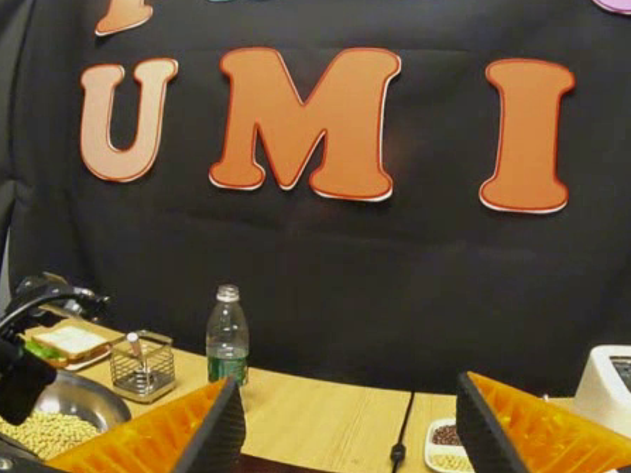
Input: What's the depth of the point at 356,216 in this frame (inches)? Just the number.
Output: 30.8
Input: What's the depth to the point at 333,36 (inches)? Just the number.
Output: 29.8
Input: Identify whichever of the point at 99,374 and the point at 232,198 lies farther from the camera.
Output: point at 232,198
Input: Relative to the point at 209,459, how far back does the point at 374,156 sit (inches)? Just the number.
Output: 25.6
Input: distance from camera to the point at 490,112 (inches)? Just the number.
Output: 27.3
